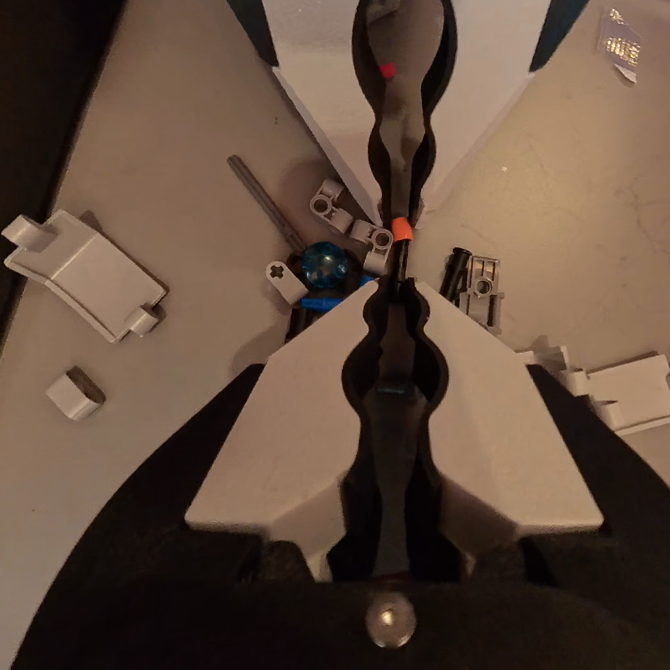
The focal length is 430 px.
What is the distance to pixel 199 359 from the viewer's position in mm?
156

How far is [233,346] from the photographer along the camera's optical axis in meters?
0.156

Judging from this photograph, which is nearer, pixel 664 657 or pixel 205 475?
pixel 664 657

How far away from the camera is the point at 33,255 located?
0.496ft

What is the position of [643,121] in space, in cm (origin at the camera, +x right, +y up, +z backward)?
(12.4, 8.6, -15.4)

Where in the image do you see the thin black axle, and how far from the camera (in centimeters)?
(402, 264), 14.8 centimeters

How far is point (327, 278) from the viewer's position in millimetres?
149

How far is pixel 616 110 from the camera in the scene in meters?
0.155

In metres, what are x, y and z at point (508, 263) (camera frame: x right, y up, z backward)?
(0.066, 0.027, -0.152)

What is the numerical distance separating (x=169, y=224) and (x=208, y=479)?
114 mm

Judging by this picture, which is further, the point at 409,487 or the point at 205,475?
the point at 409,487

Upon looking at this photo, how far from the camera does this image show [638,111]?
15.4cm

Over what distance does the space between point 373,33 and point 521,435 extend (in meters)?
0.164

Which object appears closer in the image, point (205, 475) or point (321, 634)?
point (321, 634)

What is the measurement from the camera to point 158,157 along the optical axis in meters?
0.164

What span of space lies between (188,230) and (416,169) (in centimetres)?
8.4

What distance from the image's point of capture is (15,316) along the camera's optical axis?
0.161m

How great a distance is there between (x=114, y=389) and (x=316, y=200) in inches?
3.69
